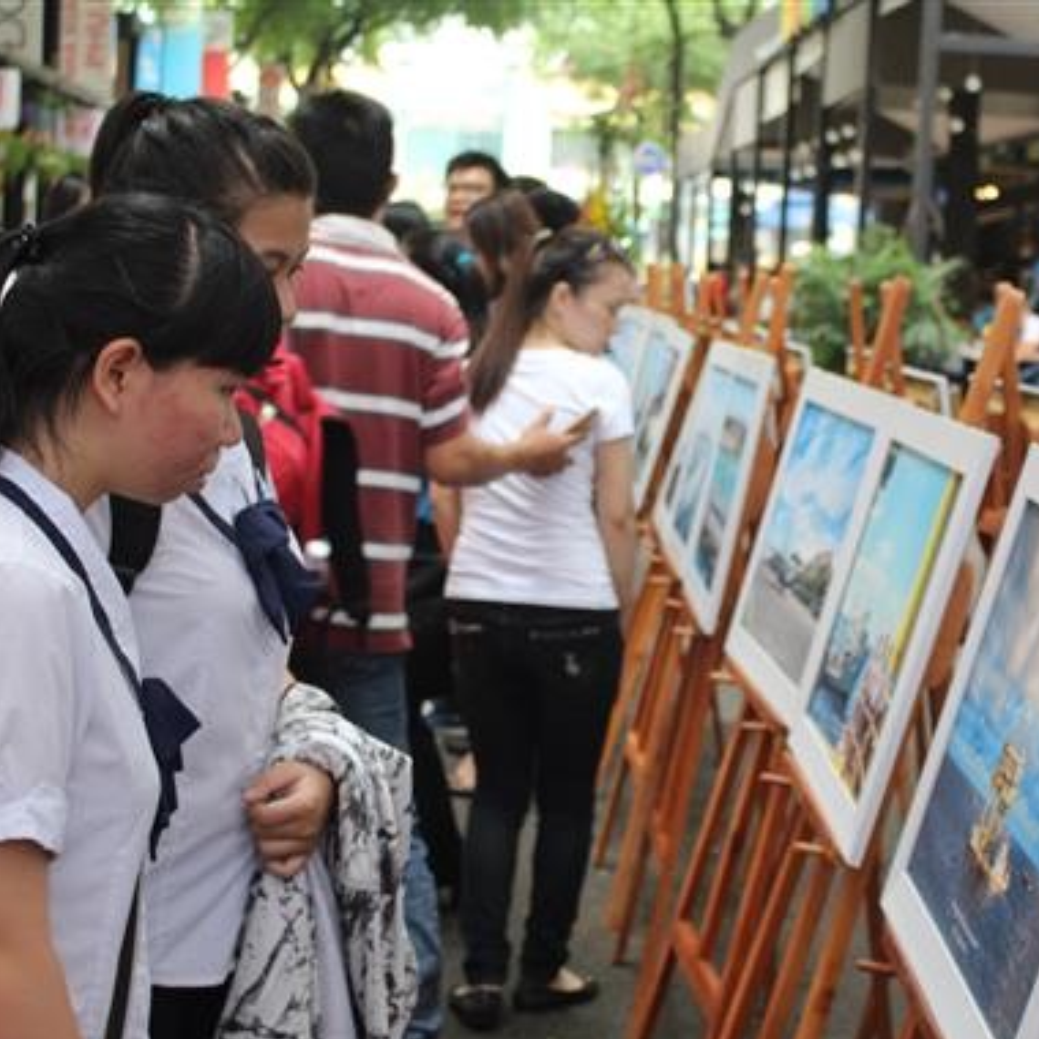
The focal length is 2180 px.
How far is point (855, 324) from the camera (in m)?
5.500
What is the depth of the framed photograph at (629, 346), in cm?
975.8
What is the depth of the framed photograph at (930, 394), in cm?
536.3
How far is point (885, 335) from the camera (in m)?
4.516
